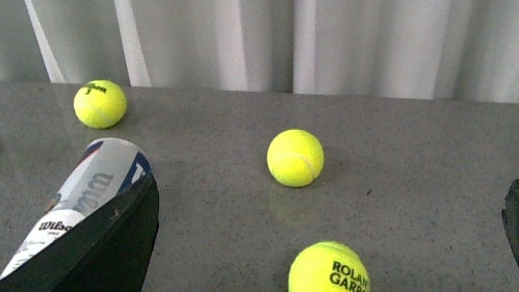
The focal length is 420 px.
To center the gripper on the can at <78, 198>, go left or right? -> left
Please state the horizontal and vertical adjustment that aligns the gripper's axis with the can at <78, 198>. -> left: 181 mm, down: 171 mm
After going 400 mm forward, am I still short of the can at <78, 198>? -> no
